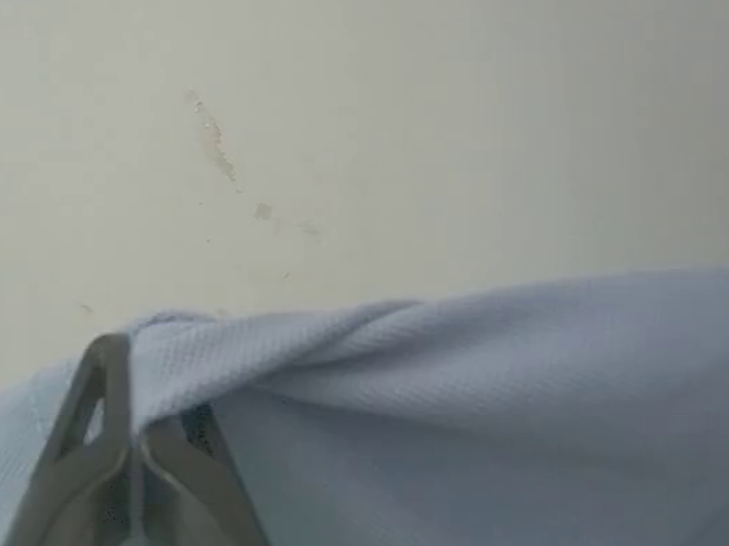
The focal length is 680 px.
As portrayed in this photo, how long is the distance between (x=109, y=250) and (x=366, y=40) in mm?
318

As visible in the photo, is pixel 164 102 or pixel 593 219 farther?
pixel 593 219

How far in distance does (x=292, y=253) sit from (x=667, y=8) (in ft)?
1.478

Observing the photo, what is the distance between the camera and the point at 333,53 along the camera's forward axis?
0.674 m

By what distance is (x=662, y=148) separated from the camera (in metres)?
0.767

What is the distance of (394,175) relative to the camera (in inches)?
27.05

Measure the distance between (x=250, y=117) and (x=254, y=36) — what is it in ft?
0.258

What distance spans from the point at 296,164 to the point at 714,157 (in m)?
0.411

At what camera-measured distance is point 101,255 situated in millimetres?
577

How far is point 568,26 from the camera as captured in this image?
755mm

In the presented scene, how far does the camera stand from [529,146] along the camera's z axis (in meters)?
0.739

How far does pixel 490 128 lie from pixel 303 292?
248 millimetres

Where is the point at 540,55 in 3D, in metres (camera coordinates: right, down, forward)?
(0.164, -0.212, 0.747)

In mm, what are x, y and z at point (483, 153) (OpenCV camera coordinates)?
(109, -115, 722)

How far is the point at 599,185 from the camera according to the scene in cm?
75.9

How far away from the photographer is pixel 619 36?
76.7cm

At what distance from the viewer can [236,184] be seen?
631 millimetres

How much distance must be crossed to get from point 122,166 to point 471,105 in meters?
0.343

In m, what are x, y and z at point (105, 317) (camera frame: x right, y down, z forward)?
(-0.224, 0.039, 0.570)
